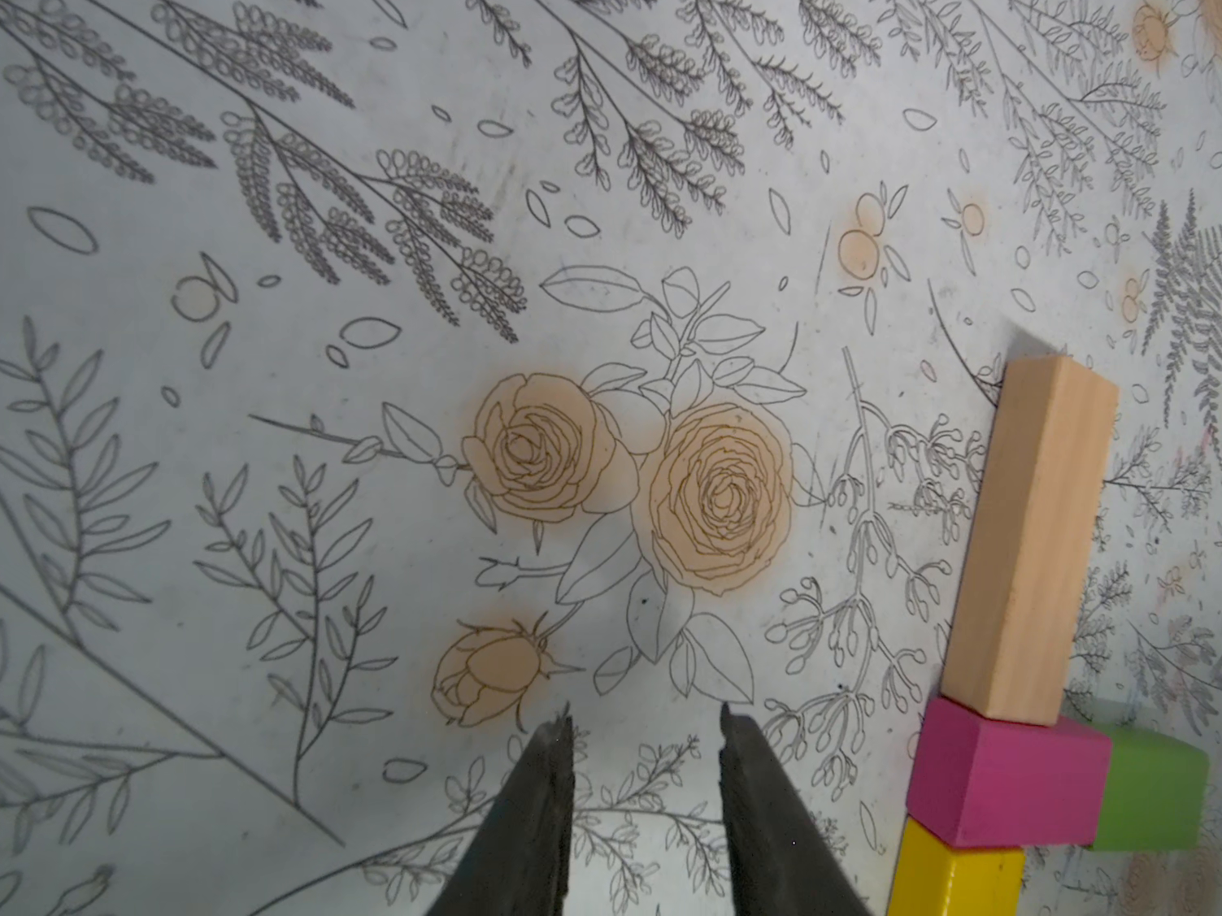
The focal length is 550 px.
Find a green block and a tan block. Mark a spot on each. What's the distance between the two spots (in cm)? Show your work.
Green block: pixel (1151, 809), depth ≈ 16.7 cm
Tan block: pixel (1032, 531), depth ≈ 13.8 cm
Offset in the image plane ≈ 10.2 cm
Depth offset = 16.7 − 13.8 = 2.9 cm
Distance = √(offset in the image plane² + depth offset²) = √(10.2² + 2.9²) = 10.6 cm
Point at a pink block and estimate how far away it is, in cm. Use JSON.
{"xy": [1005, 782], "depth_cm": 13.6}
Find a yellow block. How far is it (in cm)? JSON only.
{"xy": [945, 880], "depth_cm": 13.3}
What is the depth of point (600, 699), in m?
0.108
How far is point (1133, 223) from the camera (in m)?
0.176
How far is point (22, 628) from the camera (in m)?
0.074
